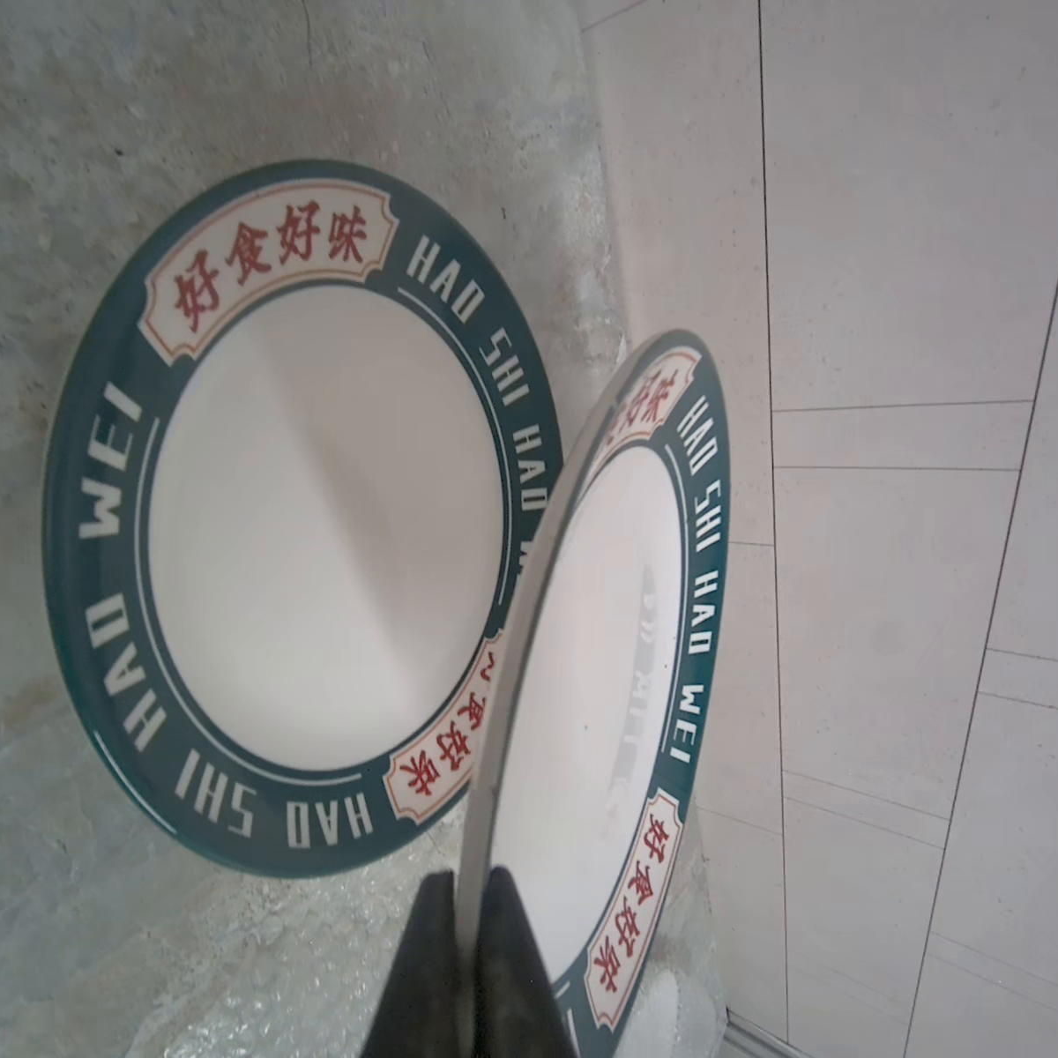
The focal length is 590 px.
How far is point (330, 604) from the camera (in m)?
0.185
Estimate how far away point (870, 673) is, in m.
0.422
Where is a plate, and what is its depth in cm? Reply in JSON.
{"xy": [307, 453], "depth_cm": 17.1}
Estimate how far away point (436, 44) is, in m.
0.205
